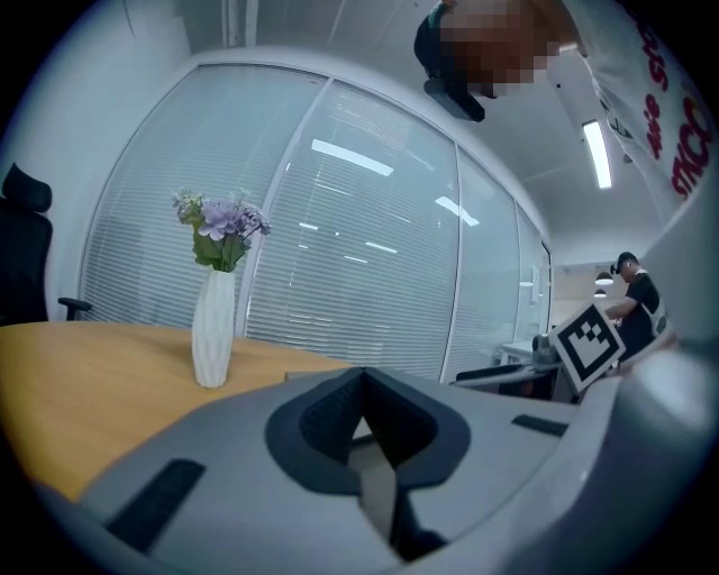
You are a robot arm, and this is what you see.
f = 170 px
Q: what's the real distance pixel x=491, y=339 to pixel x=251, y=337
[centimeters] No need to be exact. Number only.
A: 158
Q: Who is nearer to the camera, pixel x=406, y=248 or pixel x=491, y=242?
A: pixel x=406, y=248
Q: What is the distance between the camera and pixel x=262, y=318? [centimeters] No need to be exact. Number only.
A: 62
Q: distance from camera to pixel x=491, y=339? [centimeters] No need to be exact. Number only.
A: 113
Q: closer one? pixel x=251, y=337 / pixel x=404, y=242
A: pixel x=251, y=337
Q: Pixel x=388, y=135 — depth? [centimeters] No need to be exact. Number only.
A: 83
